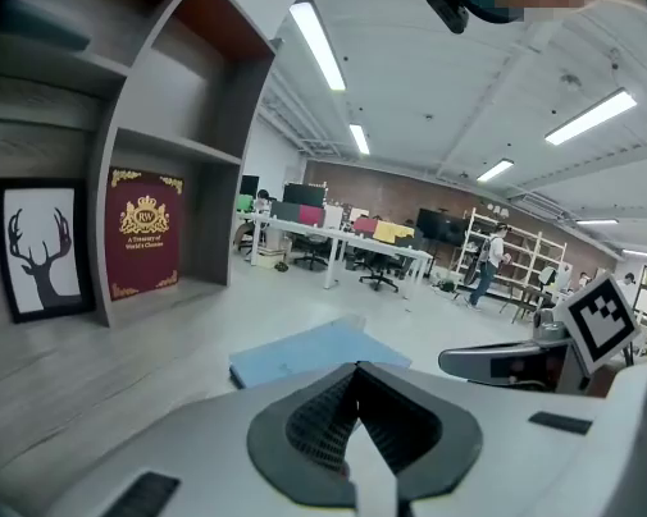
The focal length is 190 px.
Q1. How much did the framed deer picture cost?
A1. I can't tell from a photo.

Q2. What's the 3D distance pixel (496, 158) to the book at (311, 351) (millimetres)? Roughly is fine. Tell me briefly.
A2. Just about 4397 mm.

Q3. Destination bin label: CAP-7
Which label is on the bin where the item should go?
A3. The item should go in the bin labelled CAP-7.

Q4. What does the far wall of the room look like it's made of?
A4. It looks like it's made of brown brick.

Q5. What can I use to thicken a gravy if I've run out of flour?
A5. Cornstarch mixed with cold water.

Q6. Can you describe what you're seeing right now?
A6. I see my gripper in front of a grey shelf holding a framed deer silhouette and a dark red book, with a bright open office of desks, chairs and people beyond.

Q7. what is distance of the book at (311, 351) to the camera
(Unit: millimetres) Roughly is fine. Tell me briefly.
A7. About 256 mm.

